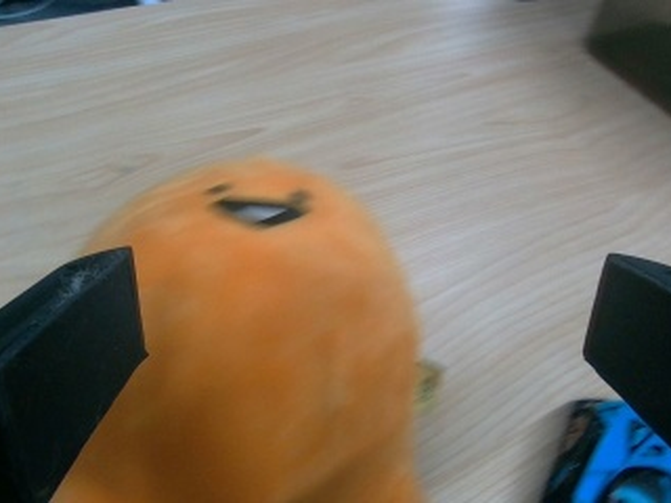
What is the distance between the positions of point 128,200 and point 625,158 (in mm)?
332

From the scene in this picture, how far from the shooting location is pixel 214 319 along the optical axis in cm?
11.9

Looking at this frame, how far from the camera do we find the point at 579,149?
12.75 inches

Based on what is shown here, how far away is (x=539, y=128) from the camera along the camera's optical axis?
33.4 centimetres

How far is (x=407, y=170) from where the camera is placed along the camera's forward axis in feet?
0.98

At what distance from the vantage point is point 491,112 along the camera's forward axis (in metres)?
0.34

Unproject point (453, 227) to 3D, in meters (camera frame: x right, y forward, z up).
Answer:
(0.070, 0.273, 0.014)

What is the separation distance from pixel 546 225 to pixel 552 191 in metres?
0.03

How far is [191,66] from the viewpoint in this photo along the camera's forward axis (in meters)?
0.35

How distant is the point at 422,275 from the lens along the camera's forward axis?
0.25m

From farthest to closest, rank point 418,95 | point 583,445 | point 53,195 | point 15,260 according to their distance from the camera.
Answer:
point 418,95 → point 53,195 → point 15,260 → point 583,445

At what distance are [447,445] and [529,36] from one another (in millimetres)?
371

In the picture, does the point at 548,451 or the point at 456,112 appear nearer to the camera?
the point at 548,451

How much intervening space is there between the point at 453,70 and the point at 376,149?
12.1 centimetres

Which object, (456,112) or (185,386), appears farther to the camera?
(456,112)

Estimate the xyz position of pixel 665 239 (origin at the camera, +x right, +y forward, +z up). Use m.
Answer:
(0.199, 0.280, 0.007)

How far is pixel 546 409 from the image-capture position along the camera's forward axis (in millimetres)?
212

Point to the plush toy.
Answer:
(275, 315)
